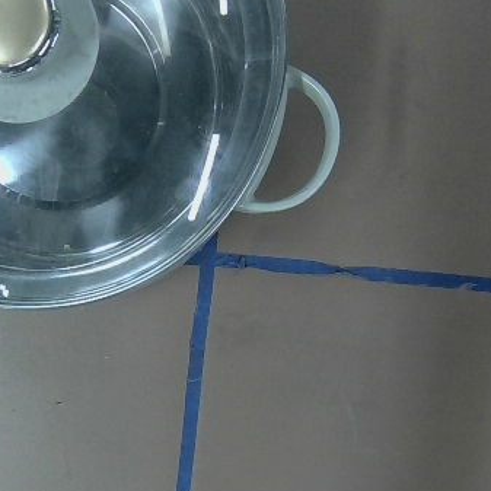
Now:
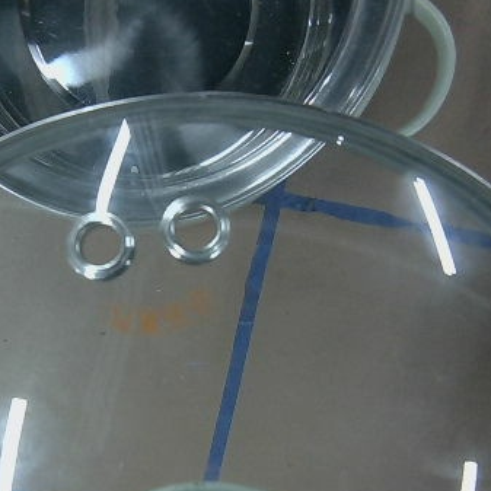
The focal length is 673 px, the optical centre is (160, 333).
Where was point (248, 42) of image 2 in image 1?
[160, 123]
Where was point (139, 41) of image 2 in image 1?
[62, 129]
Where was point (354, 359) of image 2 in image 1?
[304, 405]
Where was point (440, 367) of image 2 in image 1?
[390, 405]
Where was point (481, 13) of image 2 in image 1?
[382, 68]
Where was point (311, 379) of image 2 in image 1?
[264, 429]
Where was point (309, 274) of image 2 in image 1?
[250, 327]
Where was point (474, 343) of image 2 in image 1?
[419, 378]
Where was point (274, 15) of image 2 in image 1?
[182, 93]
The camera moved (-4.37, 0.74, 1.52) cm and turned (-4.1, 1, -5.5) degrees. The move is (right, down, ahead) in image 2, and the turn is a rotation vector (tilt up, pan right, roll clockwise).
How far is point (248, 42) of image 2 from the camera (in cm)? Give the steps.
Same point in image 1: (160, 123)
Lens distortion: small
With the camera's turn undone = (160, 123) rotated by (4.1, -1, 5.5) degrees = (171, 69)
Shift in x = 171 - 248 = -77 px
Pixels from centre = 171 - 160 = 11 px
Depth = (focal length · move right - pixels from centre · move ahead) / shift = (673 · (-4.37) - 11 · 1.52) / (-77) = (-2941.01 - 16.72) / (-77) = -2957.73 / (-77) = 38.4 cm
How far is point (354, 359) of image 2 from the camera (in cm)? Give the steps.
Same point in image 1: (304, 405)
Lens distortion: small
With the camera's turn undone = (304, 405) rotated by (4.1, -1, 5.5) degrees = (286, 369)
Shift in x = 286 - 354 = -68 px
Pixels from centre = 286 - 160 = 126 px
Depth = (focal length · move right - pixels from centre · move ahead) / shift = (673 · (-4.37) - 126 · 1.52) / (-68) = (-2941.01 - 191.52) / (-68) = -3132.53 / (-68) = 46.1 cm
